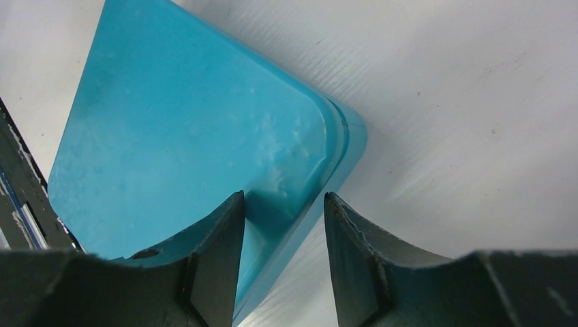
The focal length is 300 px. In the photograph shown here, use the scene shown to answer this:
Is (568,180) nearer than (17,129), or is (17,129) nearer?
(568,180)

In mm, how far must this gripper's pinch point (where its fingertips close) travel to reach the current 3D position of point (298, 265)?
87

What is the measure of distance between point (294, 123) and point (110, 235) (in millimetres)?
157

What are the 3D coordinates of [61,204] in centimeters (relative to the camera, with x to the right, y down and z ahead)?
(-17.6, 3.1, 22.7)

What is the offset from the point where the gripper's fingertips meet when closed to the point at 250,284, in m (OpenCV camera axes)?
(-0.018, 0.045, 0.002)

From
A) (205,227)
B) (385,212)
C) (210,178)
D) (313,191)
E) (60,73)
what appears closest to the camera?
(205,227)

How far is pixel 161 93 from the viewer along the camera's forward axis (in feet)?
0.559

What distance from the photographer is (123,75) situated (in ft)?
0.606

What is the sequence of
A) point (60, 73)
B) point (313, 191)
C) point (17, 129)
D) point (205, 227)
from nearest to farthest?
point (205, 227)
point (313, 191)
point (60, 73)
point (17, 129)

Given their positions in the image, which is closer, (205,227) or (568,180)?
(205,227)

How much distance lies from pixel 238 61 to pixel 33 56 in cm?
33.7

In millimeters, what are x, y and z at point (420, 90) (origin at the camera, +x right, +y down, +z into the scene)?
(79, -44, 173)

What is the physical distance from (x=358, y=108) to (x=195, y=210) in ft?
0.385

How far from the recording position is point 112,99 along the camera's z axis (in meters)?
0.191

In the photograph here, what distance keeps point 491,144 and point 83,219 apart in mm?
273

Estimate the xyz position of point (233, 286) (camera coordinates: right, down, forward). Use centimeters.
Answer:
(-2.0, 4.5, 10.8)

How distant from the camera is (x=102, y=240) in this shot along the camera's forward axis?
20.5 centimetres

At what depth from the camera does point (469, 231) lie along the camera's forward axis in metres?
0.168

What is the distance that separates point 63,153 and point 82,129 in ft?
0.108

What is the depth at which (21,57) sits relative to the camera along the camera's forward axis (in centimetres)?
34.6

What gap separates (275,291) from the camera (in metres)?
0.225

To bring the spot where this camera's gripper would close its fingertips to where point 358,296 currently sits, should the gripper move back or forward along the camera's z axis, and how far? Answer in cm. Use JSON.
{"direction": "back", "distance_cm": 7.5}

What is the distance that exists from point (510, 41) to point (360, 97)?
0.082 metres

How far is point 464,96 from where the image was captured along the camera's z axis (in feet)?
0.539

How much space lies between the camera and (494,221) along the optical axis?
16.3 cm

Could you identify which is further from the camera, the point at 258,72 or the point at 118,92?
the point at 118,92

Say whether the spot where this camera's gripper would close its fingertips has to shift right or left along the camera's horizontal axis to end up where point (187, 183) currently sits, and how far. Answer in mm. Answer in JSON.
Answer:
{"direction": "left", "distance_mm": 54}
